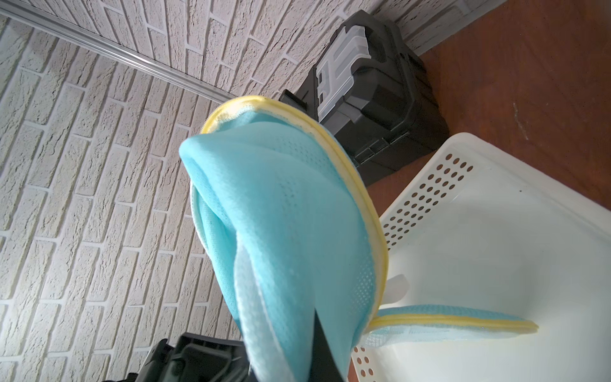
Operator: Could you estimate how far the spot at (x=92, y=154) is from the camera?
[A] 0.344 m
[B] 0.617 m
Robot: [B] 0.617 m
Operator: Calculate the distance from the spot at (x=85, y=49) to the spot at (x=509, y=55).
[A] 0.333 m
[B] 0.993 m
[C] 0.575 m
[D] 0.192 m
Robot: [B] 0.993 m
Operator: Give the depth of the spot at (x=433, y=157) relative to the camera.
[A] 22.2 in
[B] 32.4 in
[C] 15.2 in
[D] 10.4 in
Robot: [D] 10.4 in
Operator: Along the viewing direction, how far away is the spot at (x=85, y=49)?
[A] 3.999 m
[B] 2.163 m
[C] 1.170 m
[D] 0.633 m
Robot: [D] 0.633 m
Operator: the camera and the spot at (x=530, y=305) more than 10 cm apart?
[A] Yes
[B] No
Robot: [A] Yes
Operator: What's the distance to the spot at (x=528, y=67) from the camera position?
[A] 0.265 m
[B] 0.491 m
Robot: [A] 0.265 m
